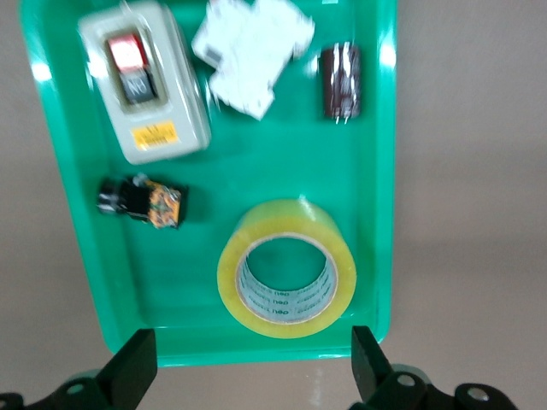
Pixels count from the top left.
| the tape grip opening (inches) | 4.3 |
| the tape range from camera (inches) | 11.2 |
| the green tray z distance from camera (inches) | 12.5 |
